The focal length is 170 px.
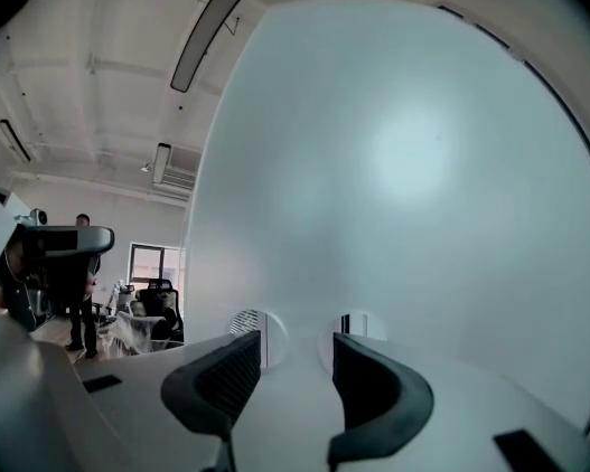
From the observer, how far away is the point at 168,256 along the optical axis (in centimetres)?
374.8

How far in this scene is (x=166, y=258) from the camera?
12.161ft

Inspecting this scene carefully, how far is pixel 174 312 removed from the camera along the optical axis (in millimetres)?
1901

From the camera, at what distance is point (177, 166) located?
10.768 ft

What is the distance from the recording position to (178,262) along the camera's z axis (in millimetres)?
3811

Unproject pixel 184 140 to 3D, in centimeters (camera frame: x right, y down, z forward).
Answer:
(-225.5, -198.6, 290.2)

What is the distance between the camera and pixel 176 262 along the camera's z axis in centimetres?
384.9

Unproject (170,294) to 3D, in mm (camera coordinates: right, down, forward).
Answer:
(-1716, 784, 1953)

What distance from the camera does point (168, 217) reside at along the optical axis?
12.218 feet

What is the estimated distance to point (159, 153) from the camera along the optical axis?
2078 mm

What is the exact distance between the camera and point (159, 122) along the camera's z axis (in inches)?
89.89
